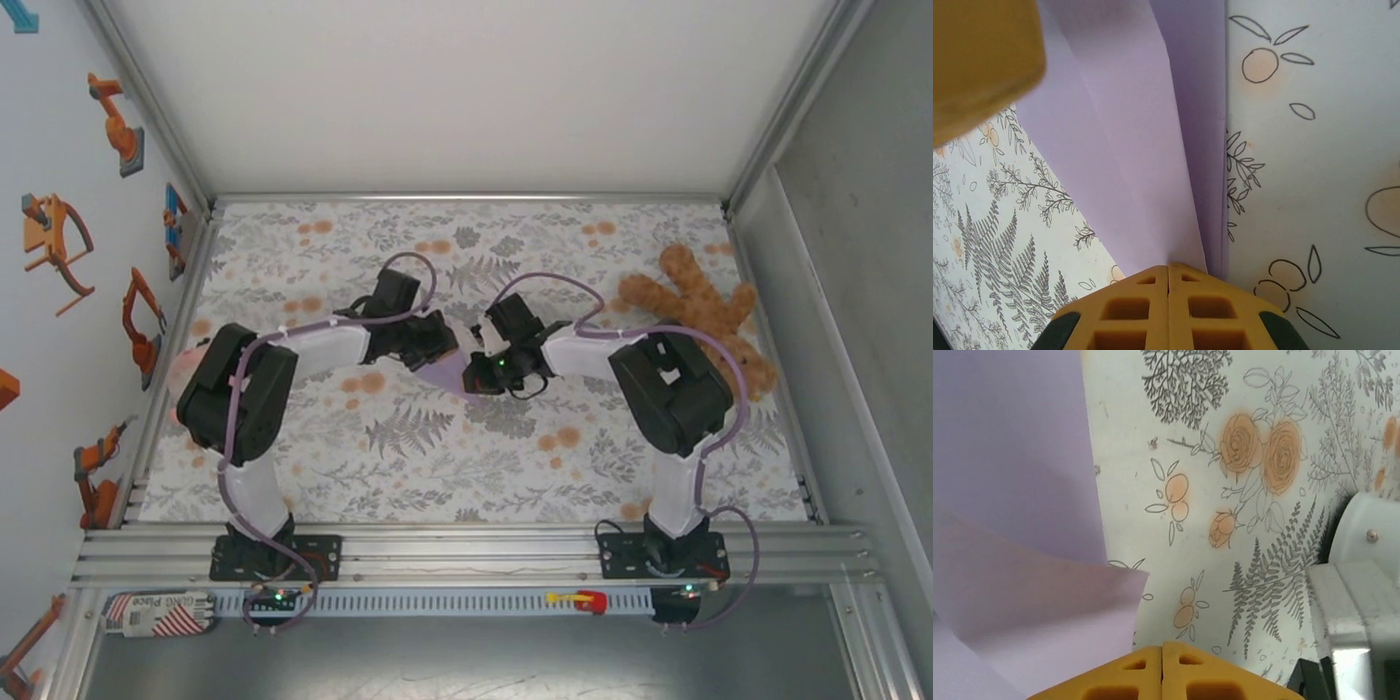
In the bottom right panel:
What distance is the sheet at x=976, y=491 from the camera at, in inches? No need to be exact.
4 inches

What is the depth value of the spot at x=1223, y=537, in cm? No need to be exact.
17 centimetres

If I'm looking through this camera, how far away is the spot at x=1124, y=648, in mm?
143 millimetres

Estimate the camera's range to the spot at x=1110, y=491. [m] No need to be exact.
0.12 metres

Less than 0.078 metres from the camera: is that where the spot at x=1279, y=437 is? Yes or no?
No

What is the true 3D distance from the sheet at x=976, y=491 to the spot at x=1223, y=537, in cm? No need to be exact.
11 centimetres

